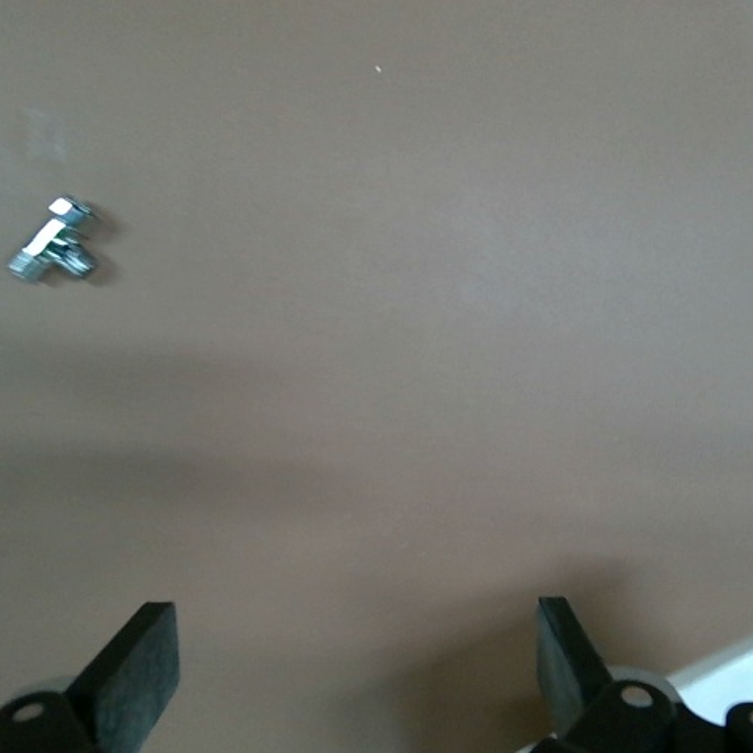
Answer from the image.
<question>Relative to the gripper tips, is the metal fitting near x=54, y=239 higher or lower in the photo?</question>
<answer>Higher.</answer>
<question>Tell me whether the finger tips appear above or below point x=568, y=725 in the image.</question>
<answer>Above.</answer>
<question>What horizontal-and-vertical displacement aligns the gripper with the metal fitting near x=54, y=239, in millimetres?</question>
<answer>Left by 200 mm, up by 132 mm.</answer>
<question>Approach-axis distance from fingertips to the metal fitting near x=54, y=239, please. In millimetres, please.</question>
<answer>216 mm.</answer>
